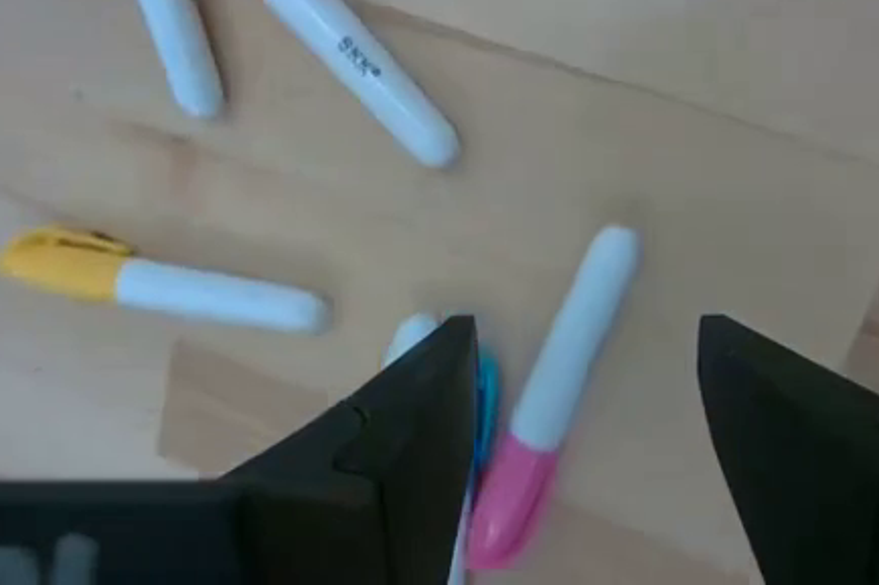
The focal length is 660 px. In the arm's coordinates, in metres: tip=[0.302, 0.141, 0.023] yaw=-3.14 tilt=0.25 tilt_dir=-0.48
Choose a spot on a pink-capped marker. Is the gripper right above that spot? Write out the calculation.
Pink-capped marker: at (553, 387)
Going straight down, the gripper lands at: (606, 281)
Gap right in the picture ≈ -0.010 m
Gap up in the picture ≈ -0.023 m
Picture right, in the arm's axes = (cos(yaw), sin(yaw)) = (cos(-3.14), sin(-3.14)) = (-1.000, -0.002)
Picture up, in the arm's axes = (-sin(yaw), cos(yaw)) = (0.002, -1.000)
Move = gap right × picture right + gap up × picture up = -0.010 × (-1.000, -0.002) + (-0.023) × (0.002, -1.000) = (0.010, 0.023) m
New position = tip + move = (0.302, 0.141) + (0.010, 0.023) = (0.312, 0.164) m
Distance to move = √(0.010² + 0.023²) = 0.025 m
Lined up (within 0.02 m)? 0.025 ≥ 0.02, so no
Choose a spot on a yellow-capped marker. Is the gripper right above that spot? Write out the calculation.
Yellow-capped marker: at (158, 280)
Going straight down, the gripper lands at: (606, 281)
Gap right in the picture ≈ -0.107 m
Gap up in the picture ≈ -0.007 m
Picture right, in the arm's axes = (cos(yaw), sin(yaw)) = (cos(-3.14), sin(-3.14)) = (-1.000, -0.002)
Picture up, in the arm's axes = (-sin(yaw), cos(yaw)) = (0.002, -1.000)
Move = gap right × picture right + gap up × picture up = -0.107 × (-1.000, -0.002) + (-0.007) × (0.002, -1.000) = (0.107, 0.007) m
New position = tip + move = (0.302, 0.141) + (0.107, 0.007) = (0.409, 0.148) m
Distance to move = √(0.107² + 0.007²) = 0.107 m
Lined up (within 0.02 m)? 0.107 ≥ 0.02, so no
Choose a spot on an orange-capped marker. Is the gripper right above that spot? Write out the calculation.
Orange-capped marker: at (306, 5)
Going straight down, the gripper lands at: (606, 281)
Gap right in the picture ≈ -0.063 m
Gap up in the picture ≈ 0.056 m
Picture right, in the arm's axes = (cos(yaw), sin(yaw)) = (cos(-3.14), sin(-3.14)) = (-1.000, -0.002)
Picture up, in the arm's axes = (-sin(yaw), cos(yaw)) = (0.002, -1.000)
Move = gap right × picture right + gap up × picture up = -0.063 × (-1.000, -0.002) + 0.056 × (0.002, -1.000) = (0.063, -0.056) m
New position = tip + move = (0.302, 0.141) + (0.063, -0.056) = (0.365, 0.085) m
Distance to move = √(0.063² + (-0.056)²) = 0.084 m
Lined up (within 0.02 m)? 0.084 ≥ 0.02, so no
